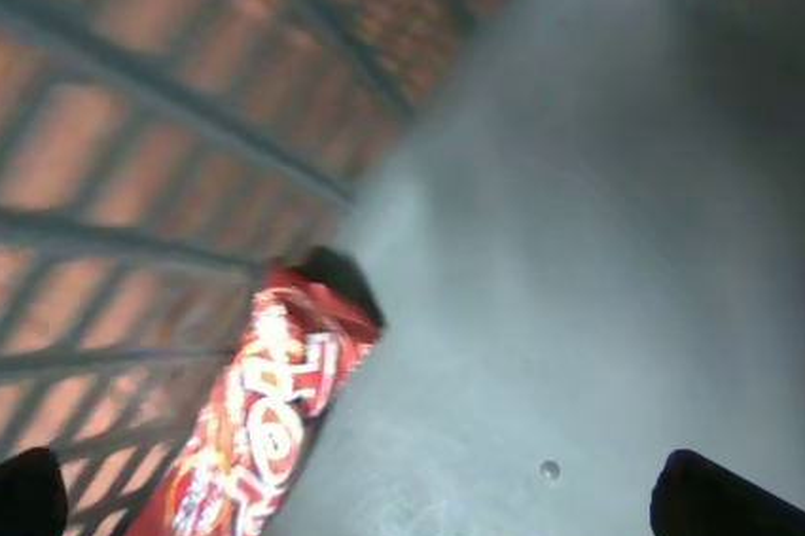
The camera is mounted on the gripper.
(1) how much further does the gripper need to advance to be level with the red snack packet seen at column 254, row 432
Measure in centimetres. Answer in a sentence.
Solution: Counting only the direction the gripper points, the red snack packet seen at column 254, row 432 is ahead of the jaw tips by 9.9 cm.
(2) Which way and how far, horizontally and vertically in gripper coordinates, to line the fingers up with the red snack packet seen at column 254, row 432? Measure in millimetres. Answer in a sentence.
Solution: The sideways and vertical offset from the gripper's axis to the red snack packet seen at column 254, row 432 is 36 mm left and 77 mm down.
